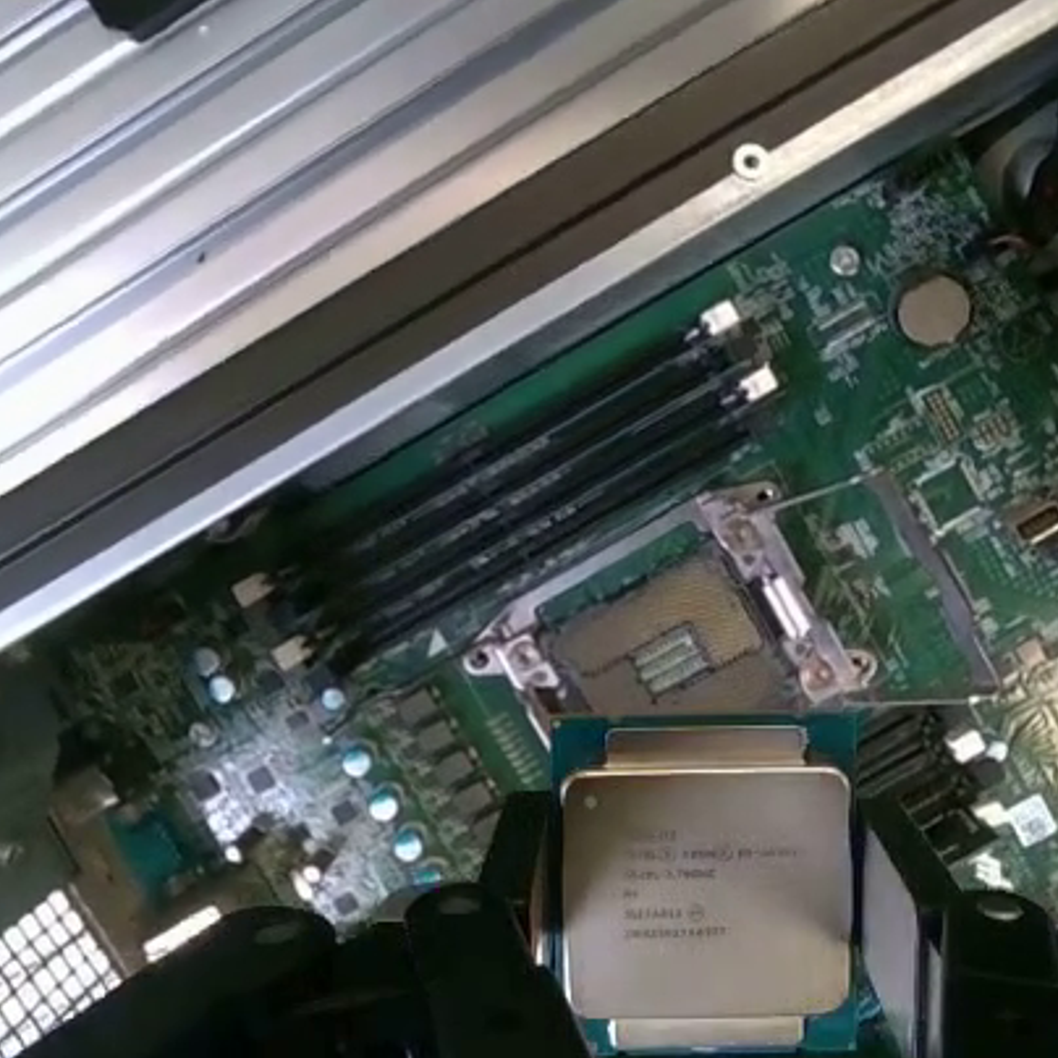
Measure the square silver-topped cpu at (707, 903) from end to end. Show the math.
Actual size ≈ 3.7 cm
Edge pixels: (707, 729), (707, 1020)
Size in the image = 1020 - 729 = 291 px
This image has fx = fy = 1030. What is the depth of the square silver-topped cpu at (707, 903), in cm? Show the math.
Depth = focal length · actual size / size in the image = 1030 · 3.7 / 291 = 13.1 cm
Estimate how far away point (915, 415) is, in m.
0.296
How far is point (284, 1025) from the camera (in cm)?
9.1
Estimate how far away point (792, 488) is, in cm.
29.8
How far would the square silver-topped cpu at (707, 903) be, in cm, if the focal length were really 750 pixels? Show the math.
Depth = focal length · actual size / size in the image = 750 · 3.7 / 291 = 9.5 cm
